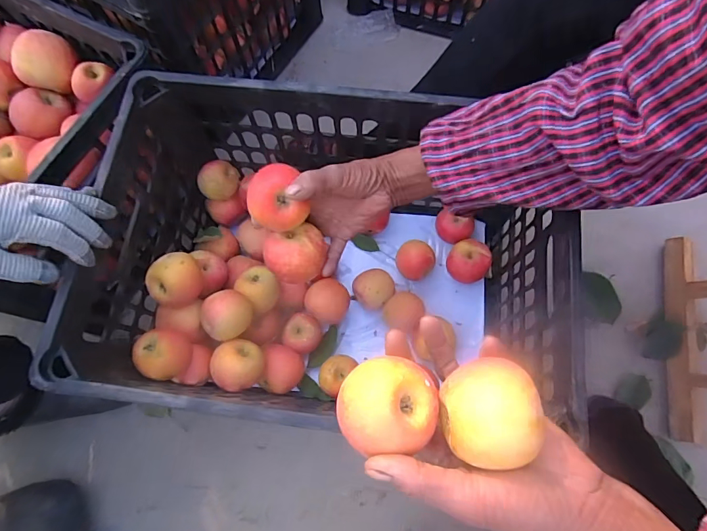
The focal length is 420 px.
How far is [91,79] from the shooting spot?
0.518 metres

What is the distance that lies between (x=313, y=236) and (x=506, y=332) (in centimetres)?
28.0

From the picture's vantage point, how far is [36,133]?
532mm

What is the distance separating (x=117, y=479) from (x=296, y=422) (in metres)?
0.387

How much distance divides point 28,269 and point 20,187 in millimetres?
74

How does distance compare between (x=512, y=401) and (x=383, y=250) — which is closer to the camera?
(x=512, y=401)

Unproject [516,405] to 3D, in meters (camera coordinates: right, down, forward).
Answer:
(0.089, 0.076, 0.228)

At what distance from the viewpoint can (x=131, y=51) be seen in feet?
1.578

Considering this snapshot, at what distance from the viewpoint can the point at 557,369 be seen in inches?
15.13

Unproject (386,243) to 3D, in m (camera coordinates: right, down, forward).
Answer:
(0.052, -0.035, 0.661)

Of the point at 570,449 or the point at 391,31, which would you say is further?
the point at 391,31

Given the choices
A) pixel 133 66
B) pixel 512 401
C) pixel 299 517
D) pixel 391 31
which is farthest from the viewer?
pixel 391 31

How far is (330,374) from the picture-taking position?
0.558m

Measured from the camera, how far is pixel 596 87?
0.308 meters

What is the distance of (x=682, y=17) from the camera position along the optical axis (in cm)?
23.6

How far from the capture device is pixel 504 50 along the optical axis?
0.402 meters

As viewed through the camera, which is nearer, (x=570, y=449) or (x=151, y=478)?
(x=570, y=449)

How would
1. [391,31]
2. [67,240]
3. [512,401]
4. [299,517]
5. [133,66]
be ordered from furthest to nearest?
[391,31]
[299,517]
[133,66]
[67,240]
[512,401]

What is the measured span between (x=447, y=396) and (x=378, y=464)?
54 mm

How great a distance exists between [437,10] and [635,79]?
56.9 cm

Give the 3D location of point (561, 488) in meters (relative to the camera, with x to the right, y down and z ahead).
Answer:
(0.114, 0.123, 0.232)

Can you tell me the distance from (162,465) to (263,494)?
14.7cm

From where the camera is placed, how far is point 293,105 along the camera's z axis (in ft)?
1.543
